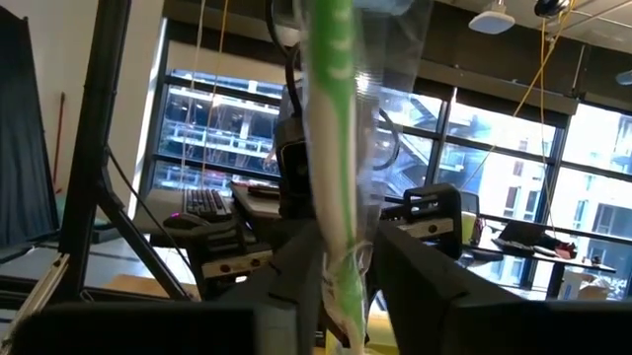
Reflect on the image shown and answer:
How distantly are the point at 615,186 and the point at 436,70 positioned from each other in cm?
259.3

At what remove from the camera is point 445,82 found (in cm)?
334.6

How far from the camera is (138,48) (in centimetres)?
307.1

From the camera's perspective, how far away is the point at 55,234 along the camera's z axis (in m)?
2.698

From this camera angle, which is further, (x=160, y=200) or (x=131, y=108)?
(x=131, y=108)

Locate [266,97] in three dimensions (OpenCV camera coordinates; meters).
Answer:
(-0.618, -0.872, 3.489)

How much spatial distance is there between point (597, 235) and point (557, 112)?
1.566m

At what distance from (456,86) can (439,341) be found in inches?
146.99

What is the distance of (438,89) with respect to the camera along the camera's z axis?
11.457 feet

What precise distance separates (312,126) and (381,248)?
41 millimetres

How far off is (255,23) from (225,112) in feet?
3.233

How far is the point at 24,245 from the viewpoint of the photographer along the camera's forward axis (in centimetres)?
239.6

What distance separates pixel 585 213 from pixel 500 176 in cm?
115.0

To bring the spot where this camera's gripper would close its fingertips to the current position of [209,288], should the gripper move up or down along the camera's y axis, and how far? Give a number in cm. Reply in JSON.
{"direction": "down", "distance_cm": 5.8}

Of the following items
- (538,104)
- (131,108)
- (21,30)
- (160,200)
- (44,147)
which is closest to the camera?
(160,200)

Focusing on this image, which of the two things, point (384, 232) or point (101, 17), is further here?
point (101, 17)

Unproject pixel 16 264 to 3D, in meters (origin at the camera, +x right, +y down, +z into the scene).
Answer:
(-2.108, 0.606, 2.175)

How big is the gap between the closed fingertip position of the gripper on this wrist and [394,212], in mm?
120

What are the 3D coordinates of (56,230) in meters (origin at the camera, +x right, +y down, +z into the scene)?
(-2.310, 0.465, 2.741)

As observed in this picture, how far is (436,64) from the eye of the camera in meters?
3.321

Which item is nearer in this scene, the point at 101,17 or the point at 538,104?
the point at 101,17

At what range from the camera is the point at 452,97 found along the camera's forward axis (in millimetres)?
3506

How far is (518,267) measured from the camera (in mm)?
3629

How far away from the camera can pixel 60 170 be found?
2.972 metres

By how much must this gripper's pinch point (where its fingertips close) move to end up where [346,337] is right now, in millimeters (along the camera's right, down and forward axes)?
(-1, 48, 21)

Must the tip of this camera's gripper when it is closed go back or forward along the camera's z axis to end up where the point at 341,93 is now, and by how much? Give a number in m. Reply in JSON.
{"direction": "back", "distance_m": 0.022}

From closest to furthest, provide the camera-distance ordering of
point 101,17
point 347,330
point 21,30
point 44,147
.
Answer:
point 347,330, point 101,17, point 21,30, point 44,147
